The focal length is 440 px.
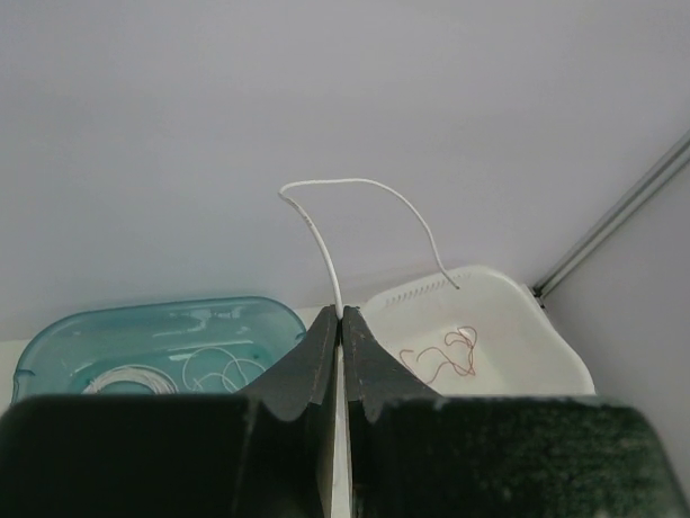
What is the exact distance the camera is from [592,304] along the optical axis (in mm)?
925

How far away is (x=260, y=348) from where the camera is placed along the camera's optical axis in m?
0.711

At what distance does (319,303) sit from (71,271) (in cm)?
38.8

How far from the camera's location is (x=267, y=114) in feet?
1.492

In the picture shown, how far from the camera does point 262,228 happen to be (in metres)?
0.588

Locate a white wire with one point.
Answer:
[329, 260]

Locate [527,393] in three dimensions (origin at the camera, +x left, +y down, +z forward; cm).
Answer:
(-31.4, 23.2, 75.3)

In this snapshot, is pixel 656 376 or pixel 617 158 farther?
pixel 656 376

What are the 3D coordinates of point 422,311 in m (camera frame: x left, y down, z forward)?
(-0.133, 0.090, 0.757)

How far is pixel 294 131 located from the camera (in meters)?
0.482

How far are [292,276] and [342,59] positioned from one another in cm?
35.3

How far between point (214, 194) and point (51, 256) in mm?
205

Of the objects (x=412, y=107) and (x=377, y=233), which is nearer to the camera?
(x=412, y=107)

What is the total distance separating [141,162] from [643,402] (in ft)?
3.107

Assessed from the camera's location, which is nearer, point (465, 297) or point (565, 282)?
point (465, 297)

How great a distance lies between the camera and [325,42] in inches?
16.26

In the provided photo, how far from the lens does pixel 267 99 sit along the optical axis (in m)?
0.441

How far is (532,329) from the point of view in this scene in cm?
74.5
